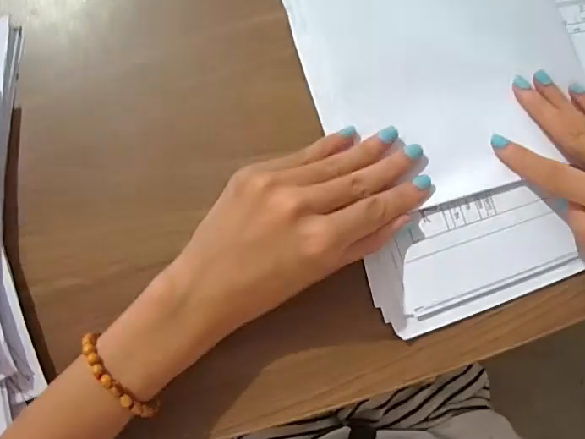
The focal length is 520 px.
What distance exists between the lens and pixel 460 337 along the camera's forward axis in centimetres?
26.9

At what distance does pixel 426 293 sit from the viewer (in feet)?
0.88

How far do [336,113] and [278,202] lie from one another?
84mm

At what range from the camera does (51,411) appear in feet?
0.74

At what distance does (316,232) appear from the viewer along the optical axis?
224 mm

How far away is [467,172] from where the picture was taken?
273 mm

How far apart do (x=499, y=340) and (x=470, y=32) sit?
7.02 inches

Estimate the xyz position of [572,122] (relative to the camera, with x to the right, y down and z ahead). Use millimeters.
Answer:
(155, -57, 261)

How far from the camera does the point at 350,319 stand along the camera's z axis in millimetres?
273

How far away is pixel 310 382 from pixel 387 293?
0.06 m

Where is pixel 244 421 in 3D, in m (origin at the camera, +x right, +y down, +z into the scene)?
(-0.029, 0.110, 0.273)

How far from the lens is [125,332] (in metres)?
0.24

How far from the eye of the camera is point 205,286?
9.41 inches

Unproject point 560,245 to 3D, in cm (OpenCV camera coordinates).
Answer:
(15.2, 1.3, 26.9)

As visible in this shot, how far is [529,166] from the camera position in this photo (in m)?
0.26
